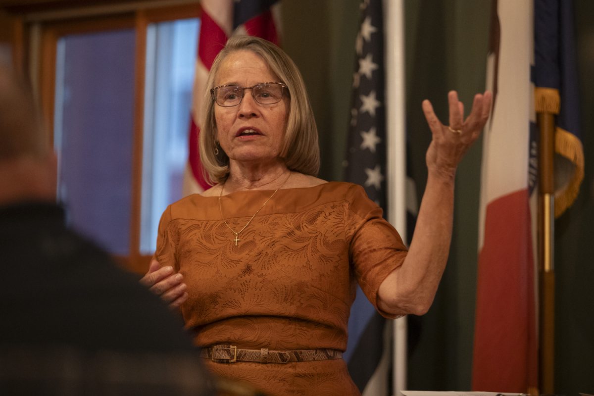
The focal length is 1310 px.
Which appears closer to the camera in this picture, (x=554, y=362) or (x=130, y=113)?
(x=554, y=362)

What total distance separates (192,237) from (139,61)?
3.51m

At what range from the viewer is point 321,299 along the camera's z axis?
3564 mm

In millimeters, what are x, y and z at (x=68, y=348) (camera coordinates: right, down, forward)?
(-211, 139, 1205)

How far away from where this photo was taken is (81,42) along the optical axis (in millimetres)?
7895

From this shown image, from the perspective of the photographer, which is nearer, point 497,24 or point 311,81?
point 497,24

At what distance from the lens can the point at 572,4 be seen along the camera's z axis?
5.25m

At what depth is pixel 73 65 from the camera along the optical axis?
794 cm

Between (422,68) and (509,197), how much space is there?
1.21 m

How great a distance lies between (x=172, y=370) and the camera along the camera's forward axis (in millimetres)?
1238

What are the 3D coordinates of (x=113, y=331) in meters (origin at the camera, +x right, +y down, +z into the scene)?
(-0.17, 0.13, 1.23)

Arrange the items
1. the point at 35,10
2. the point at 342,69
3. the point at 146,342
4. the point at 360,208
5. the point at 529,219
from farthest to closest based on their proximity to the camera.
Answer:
the point at 35,10
the point at 342,69
the point at 529,219
the point at 360,208
the point at 146,342

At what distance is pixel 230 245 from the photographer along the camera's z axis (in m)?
3.77

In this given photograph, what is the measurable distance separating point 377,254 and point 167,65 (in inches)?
162

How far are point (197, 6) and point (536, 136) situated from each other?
2.54 metres

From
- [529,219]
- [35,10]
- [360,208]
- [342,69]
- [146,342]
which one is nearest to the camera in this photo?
[146,342]

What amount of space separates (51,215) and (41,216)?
0.04ft

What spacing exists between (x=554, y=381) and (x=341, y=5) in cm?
211

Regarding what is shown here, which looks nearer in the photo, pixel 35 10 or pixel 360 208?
pixel 360 208

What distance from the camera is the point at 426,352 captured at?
18.6ft

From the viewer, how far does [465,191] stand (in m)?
5.71

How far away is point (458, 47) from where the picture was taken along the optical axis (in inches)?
230

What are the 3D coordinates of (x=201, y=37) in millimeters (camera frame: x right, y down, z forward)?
(-428, -717, 5848)
